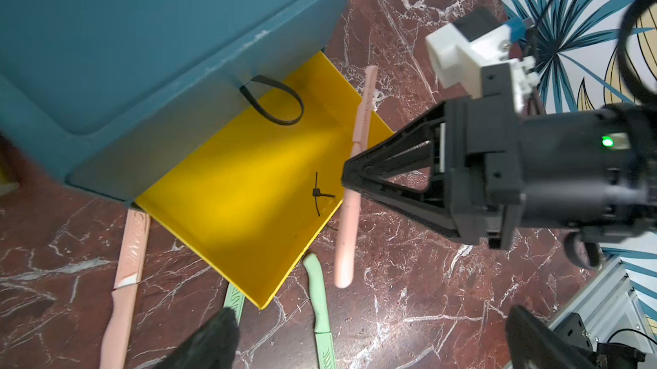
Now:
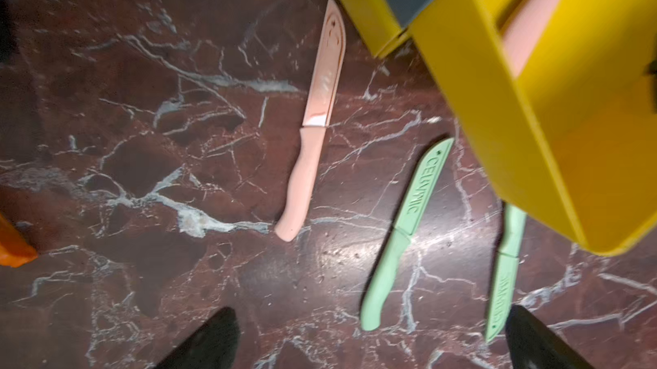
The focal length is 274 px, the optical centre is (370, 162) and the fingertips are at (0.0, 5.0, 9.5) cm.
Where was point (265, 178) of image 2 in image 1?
[78, 346]
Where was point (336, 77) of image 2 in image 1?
[143, 242]
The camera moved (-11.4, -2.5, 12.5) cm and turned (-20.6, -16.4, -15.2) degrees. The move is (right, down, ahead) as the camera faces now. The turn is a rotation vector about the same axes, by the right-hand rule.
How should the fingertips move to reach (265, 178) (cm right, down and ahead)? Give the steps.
Match in image 1: (78, 346)
Lens distortion: small
With the camera's turn undone = (78, 346) rotated by (20.6, 16.4, 15.2) degrees = (212, 157)
Disparity in x = 212 - 265 = -53 px
Pixels from centre = 212 - 370 = -158 px
Depth = (focal length * move right - pixels from centre * move ahead) / disparity = (274 * (-11.4) - (-158) * 12.5) / (-53) = (-3123.6 - (-1975)) / (-53) = -1148.6 / (-53) = 21.7 cm
Right of the camera ~ -8.3 cm
Down from the camera ~ 1.1 cm
Offset = (right, down, depth) - fingertips = (-8.3, 1.1, 21.7) - (0.0, 5.0, 9.5) = (-8.3, -3.9, 12.2) cm
Between the fingers? no
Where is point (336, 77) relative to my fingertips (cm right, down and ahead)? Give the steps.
Match in image 1: (143, 242)
Lens distortion: small
With the camera's turn undone = (143, 242) rotated by (20.6, 16.4, 15.2) degrees = (254, 95)
Disparity in x = 254 - 336 = -82 px
Pixels from centre = 254 - 370 = -116 px
Depth = (focal length * move right - pixels from centre * move ahead) / disparity = (274 * (-11.4) - (-116) * 12.5) / (-82) = (-3123.6 - (-1450)) / (-82) = -1673.6 / (-82) = 20.4 cm
Right of the camera ~ -2.5 cm
Down from the camera ~ -6.0 cm
Offset = (right, down, depth) - fingertips = (-2.5, -6.0, 20.4) - (0.0, 5.0, 9.5) = (-2.5, -11.0, 10.9) cm
Between the fingers? no
